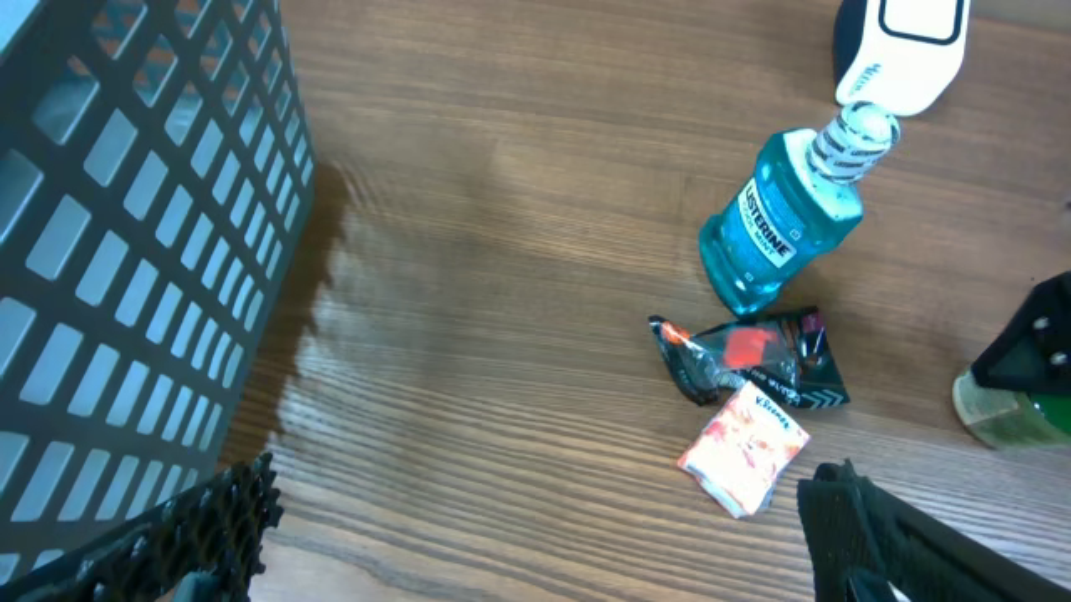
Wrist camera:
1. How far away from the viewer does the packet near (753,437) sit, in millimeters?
~348 mm
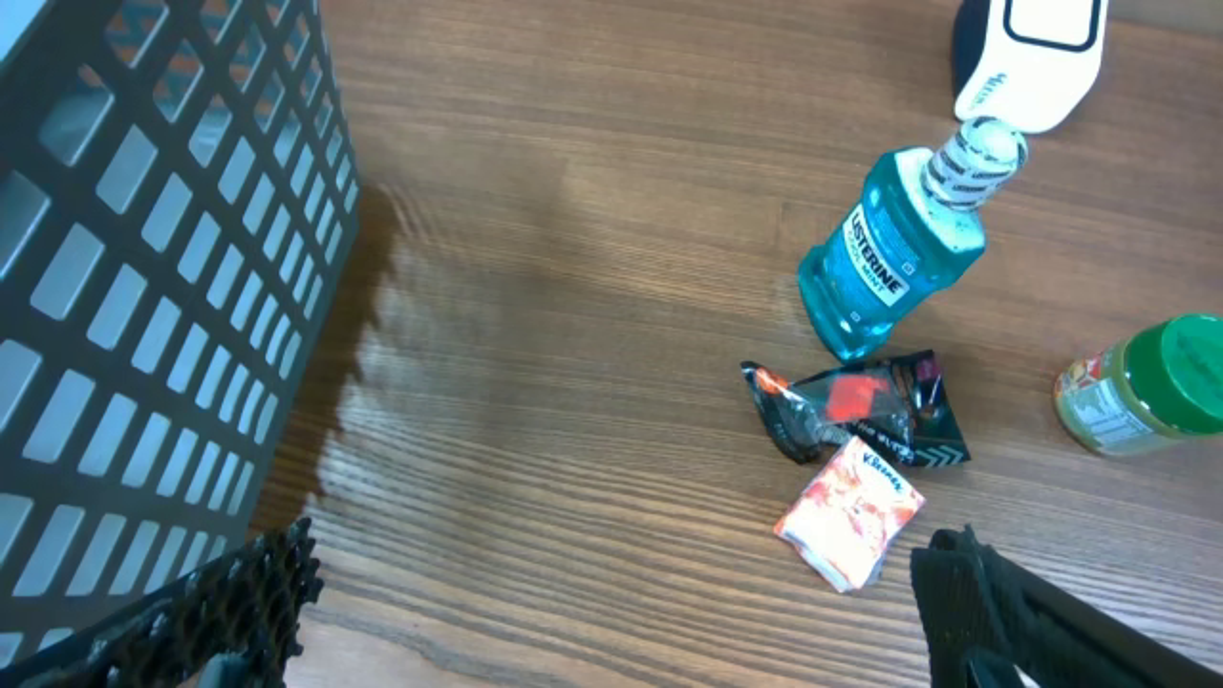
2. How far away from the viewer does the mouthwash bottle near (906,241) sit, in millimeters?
~315 mm
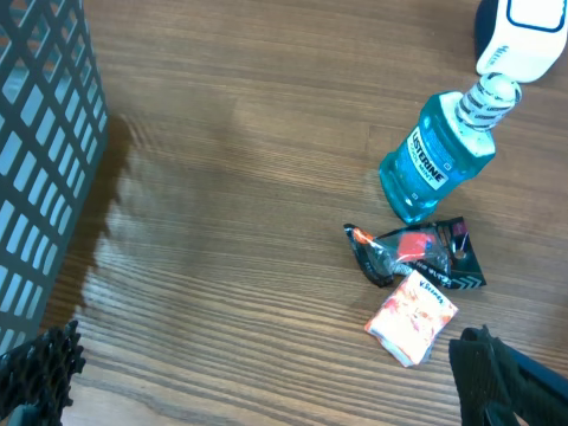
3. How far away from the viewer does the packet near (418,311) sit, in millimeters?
~348 mm
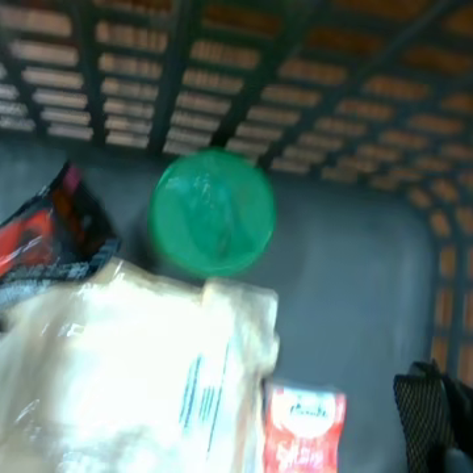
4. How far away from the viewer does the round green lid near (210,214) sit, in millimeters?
~221 mm
